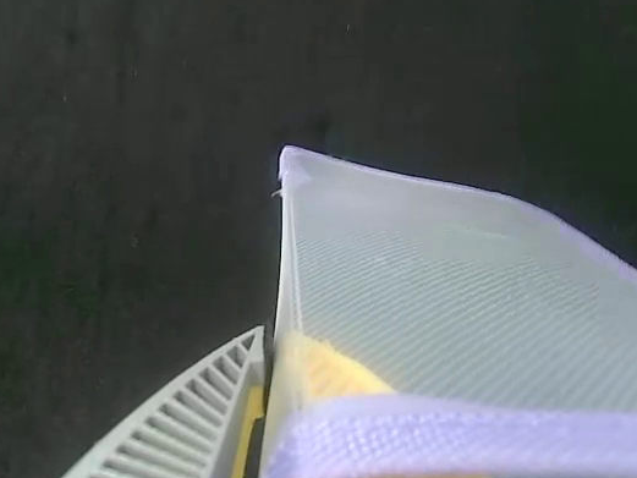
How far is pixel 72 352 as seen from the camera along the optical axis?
0.829 ft

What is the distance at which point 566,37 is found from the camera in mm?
263

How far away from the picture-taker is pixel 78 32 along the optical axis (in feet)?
0.83

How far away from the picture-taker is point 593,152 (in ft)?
0.87

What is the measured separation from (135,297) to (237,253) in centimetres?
5.0

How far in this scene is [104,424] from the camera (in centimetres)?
25.3

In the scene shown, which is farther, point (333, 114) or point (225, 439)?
point (333, 114)

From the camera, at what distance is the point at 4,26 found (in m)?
0.25

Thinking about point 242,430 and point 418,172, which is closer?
point 242,430

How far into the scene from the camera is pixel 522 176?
0.27 m

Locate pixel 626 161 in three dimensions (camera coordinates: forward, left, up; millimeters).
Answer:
(267, -149, 37)

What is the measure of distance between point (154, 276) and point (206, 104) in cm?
8.2

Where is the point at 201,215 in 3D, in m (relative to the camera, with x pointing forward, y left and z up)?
(0.257, 0.054, 0.011)

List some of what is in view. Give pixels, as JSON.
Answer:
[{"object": "pouch", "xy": [466, 295]}]

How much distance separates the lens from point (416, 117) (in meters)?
0.26

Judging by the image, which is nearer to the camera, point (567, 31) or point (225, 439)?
point (225, 439)

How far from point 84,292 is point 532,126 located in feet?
0.72

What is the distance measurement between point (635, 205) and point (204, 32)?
8.64 inches
